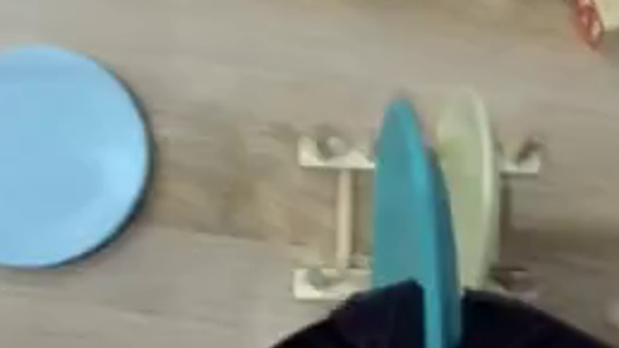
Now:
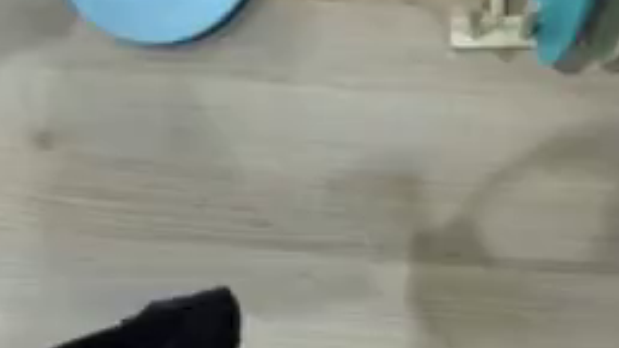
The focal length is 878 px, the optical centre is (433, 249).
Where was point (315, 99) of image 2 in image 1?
[187, 334]
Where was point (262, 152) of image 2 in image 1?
out of view
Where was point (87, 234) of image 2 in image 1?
out of view
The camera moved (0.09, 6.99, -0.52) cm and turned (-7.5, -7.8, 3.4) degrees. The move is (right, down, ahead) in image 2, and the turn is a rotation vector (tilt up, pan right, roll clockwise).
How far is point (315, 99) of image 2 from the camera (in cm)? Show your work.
In image 1: (187, 334)
Lens distortion: small
Corrected for the turn = (187, 334) rotated by (7.5, 7.8, -3.4) degrees = (315, 228)
Parallax in y = 228 - 99 = 129 px
Pixels from centre = 228 - 249 = -21 px
Depth = (focal length · move down - pixels from centre · move ahead) / parallax = (878 · 6.99 - (-21) · (-0.52)) / 129 = (6137.22 - 10.92) / 129 = 6126.3 / 129 = 47.5 cm
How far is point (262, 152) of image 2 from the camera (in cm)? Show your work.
In image 1: out of view, so can't triangulate
Estimated depth ≈ 47.7 cm
